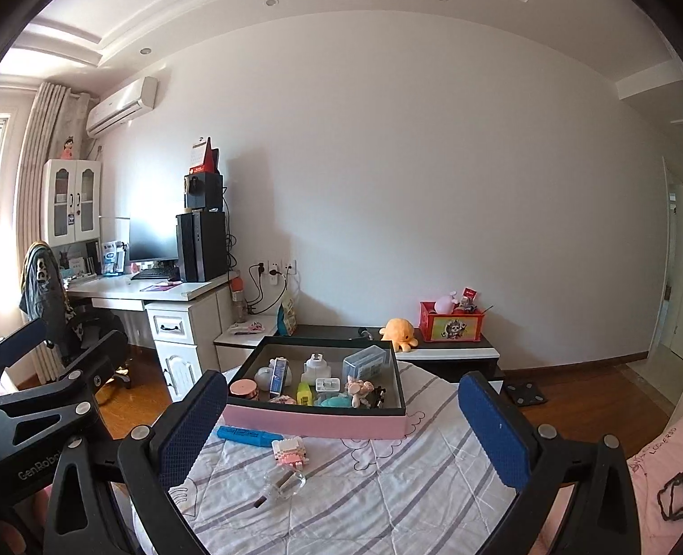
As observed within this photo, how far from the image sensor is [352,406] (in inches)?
15.23

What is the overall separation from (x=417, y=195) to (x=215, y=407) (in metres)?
1.53

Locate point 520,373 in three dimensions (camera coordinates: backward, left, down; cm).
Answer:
(-155.5, -126.0, 65.4)

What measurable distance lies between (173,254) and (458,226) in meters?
1.70

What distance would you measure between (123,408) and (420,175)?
2287 mm

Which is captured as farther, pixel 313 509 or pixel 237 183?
pixel 237 183

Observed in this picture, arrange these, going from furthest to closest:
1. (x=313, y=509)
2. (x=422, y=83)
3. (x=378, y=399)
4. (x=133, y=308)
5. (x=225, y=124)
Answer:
(x=225, y=124), (x=422, y=83), (x=133, y=308), (x=378, y=399), (x=313, y=509)

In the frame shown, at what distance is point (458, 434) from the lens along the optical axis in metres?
0.34

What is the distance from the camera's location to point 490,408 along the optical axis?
7.6 centimetres

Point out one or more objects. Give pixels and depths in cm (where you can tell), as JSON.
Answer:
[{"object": "low dark cabinet", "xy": [436, 347], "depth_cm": 131.4}, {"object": "small doll", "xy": [360, 388], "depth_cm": 39.5}, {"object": "orange plush", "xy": [400, 334], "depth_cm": 129.9}, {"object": "blue marker", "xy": [250, 435], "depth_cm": 33.5}, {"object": "red crate", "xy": [452, 327], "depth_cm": 135.6}, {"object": "clear little bottle", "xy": [283, 482]}]

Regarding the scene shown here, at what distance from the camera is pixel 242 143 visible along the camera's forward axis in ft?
4.88

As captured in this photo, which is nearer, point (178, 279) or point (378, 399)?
point (378, 399)

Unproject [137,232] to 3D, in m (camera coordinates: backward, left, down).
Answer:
(-1.479, 1.365, -0.329)

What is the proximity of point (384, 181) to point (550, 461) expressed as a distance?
1542 mm

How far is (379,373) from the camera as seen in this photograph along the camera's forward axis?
51.9cm

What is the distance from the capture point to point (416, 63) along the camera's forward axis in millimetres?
1304

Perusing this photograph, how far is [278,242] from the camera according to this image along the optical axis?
61.70 inches

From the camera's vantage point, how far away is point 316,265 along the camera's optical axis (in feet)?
5.15
